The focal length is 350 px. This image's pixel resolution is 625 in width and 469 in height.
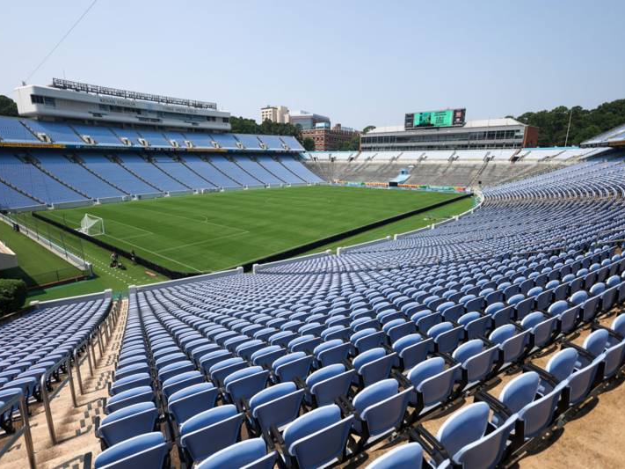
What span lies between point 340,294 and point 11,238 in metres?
35.8

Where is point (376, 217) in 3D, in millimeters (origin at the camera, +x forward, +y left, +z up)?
(42664, -7800, 2030)

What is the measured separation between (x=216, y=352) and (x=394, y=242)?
81.1ft

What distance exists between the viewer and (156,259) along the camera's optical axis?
1106 inches

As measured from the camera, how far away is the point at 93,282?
923 inches

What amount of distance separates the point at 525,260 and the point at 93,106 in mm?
84186

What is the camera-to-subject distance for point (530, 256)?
13695 millimetres

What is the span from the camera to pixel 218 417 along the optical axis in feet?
12.3

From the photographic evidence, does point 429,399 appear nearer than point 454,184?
Yes

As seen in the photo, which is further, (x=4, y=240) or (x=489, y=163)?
(x=489, y=163)

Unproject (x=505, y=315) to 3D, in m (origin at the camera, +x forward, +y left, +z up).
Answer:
(6.77, -3.67, -1.55)

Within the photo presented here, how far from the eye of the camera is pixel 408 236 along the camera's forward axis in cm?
3242

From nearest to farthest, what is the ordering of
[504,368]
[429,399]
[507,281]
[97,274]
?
[429,399] → [504,368] → [507,281] → [97,274]

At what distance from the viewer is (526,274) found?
32.9ft

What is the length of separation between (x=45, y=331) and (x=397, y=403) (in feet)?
42.7

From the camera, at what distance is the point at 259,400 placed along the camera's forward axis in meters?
4.15

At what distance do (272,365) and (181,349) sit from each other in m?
3.06

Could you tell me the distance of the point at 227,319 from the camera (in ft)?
33.7

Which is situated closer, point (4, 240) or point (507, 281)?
point (507, 281)

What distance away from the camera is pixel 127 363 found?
664cm

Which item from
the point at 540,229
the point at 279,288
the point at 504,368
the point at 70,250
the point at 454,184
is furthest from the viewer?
the point at 454,184

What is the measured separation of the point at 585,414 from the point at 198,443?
182 inches

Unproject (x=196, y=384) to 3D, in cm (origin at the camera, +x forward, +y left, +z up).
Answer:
(500, 170, -219)
